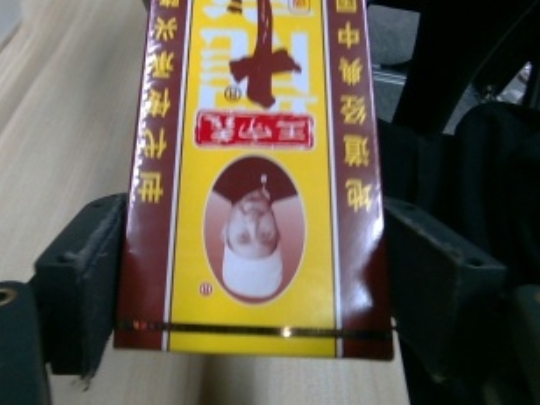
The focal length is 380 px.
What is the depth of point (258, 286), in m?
0.075
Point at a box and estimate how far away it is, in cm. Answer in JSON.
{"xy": [253, 270], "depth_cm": 7.6}
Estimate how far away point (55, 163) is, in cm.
19.2
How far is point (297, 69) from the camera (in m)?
0.090
